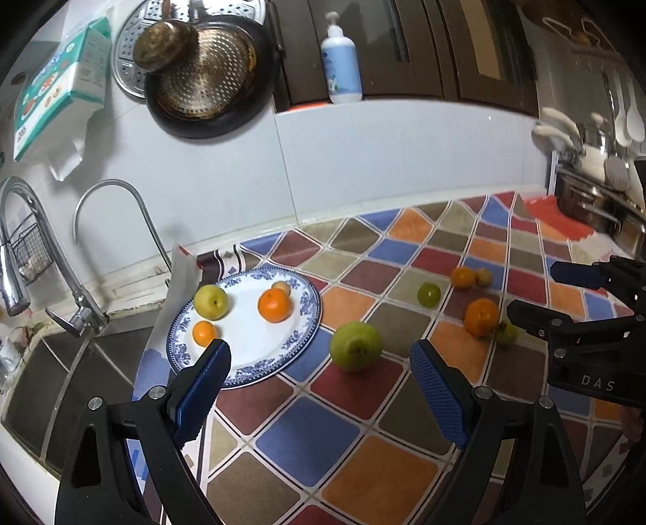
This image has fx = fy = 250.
Compared with the spot at (126, 352), is the spot at (412, 85) farther from the camera? Return JSON.
Answer: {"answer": true}
Compared with the spot at (328, 188), is the spot at (213, 166) farther from the camera? Return JSON.
Answer: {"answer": false}
What's the range from the camera to the spot at (407, 219), in cm? Round it. Return JSON.
Answer: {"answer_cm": 43}
What's the camera depth reading for the spot at (226, 277), in cm? Round it. Return JSON.
Answer: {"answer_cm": 42}
Depth estimate for the spot at (279, 206), please. (in cm) Round it. Return JSON.
Answer: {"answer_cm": 42}
